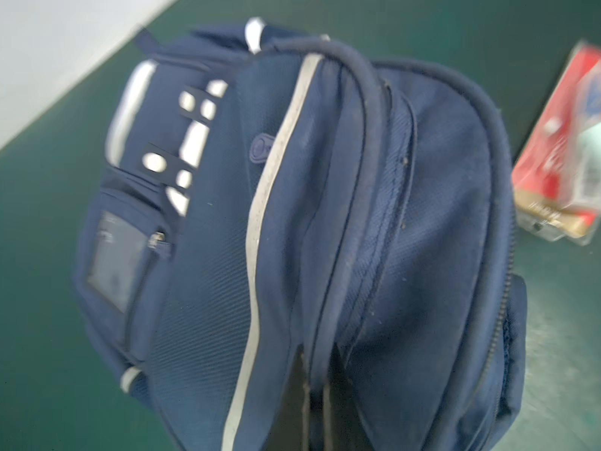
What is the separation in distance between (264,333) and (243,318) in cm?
1.9

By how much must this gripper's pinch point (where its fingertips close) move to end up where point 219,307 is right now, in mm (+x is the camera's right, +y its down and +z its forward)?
(-49, -6, 50)

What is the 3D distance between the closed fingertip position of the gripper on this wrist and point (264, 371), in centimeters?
3.8

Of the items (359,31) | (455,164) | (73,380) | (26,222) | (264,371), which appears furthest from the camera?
(26,222)

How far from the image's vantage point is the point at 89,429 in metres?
0.346

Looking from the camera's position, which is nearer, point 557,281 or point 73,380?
point 557,281

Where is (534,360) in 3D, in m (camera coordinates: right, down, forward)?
(0.218, 0.117, 0.225)

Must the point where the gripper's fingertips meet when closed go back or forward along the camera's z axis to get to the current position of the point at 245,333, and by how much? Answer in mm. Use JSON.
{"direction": "forward", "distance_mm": 40}

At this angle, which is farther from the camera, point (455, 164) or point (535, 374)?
point (535, 374)

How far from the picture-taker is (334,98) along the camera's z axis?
94 mm

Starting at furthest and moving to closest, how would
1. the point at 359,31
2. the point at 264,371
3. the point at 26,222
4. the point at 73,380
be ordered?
the point at 26,222 → the point at 73,380 → the point at 359,31 → the point at 264,371

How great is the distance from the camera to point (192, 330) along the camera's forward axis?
0.507ft

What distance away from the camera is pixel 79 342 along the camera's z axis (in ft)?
1.180

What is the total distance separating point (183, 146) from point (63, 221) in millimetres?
309

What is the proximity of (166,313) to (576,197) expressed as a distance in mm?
347

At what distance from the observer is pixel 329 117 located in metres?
0.096

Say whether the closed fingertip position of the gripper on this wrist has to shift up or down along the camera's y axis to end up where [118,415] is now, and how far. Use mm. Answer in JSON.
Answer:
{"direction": "down", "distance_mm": 176}

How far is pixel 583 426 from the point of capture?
212mm

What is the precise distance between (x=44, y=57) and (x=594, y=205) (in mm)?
643

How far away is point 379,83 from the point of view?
0.263 ft

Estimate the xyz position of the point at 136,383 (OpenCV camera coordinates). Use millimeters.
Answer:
(-148, 134, 240)

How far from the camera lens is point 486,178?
73 mm

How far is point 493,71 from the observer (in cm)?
25.0

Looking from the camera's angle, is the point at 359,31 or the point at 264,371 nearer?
the point at 264,371

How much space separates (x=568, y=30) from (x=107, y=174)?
47.9 cm

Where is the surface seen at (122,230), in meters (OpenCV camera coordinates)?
(-0.164, 0.004, 0.242)

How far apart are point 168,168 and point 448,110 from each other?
0.680 feet
